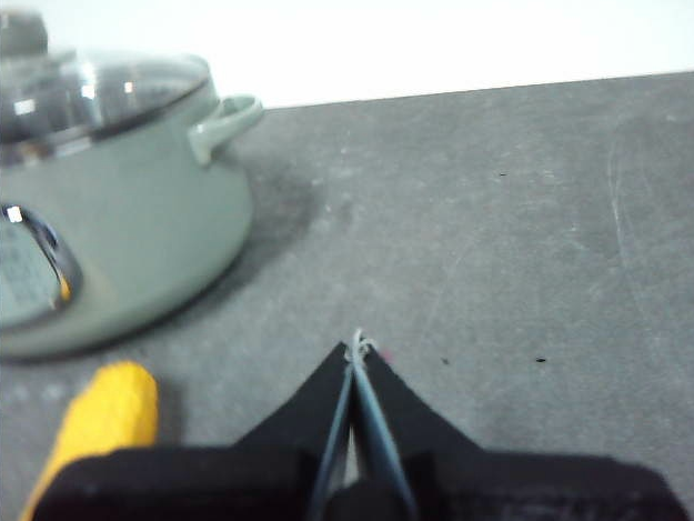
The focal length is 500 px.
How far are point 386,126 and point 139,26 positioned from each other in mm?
396

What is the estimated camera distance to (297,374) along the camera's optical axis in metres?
0.297

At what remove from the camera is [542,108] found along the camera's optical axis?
599 mm

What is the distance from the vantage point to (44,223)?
27.5 cm

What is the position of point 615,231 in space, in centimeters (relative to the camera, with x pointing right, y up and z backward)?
(19.9, 2.1, -36.8)

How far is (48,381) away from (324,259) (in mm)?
201

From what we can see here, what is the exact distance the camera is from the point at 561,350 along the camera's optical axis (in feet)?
0.924

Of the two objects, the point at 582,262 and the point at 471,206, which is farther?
the point at 471,206

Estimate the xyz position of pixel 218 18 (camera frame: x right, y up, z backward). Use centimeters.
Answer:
(-17.8, 33.5, -69.8)

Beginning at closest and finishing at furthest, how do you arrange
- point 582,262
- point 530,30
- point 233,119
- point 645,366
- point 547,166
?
1. point 645,366
2. point 233,119
3. point 582,262
4. point 547,166
5. point 530,30

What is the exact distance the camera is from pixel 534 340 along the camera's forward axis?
29.1 cm

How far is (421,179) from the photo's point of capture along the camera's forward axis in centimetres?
49.0

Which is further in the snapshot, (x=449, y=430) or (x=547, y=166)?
(x=547, y=166)

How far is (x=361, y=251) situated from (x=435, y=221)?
0.072 m

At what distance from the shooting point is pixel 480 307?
322 millimetres

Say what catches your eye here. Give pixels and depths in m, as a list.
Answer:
- pot (107,229): 0.293 m

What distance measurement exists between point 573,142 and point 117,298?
17.49 inches

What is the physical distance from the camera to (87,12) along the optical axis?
0.722m
